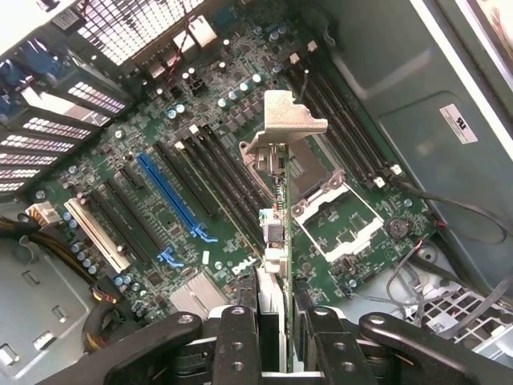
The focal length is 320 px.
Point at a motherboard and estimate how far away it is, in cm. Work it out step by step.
Position in the image: (159, 200)
Edge pixels: (114, 283), (356, 100)
Span in pixels = √((356 − 114)² + (283 − 100)²) = 303 px
Actual span ≈ 30.5 cm
Depth = focal length × actual span ÷ span in pixels = 320 × 30.5 ÷ 303 = 32.2 cm
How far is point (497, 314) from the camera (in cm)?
27.8
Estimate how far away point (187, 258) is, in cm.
32.3
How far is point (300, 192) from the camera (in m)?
0.318
